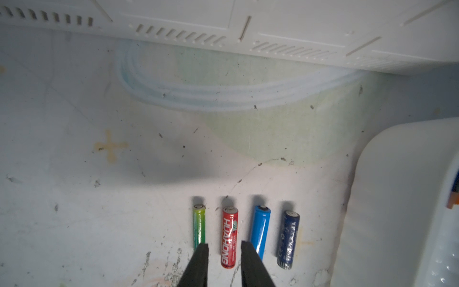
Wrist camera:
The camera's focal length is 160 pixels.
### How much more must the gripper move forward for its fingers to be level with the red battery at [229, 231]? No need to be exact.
0.03 meters.

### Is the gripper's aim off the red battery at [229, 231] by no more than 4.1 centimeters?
Yes.

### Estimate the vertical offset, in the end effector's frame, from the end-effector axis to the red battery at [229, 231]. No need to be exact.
Down by 0.03 meters.

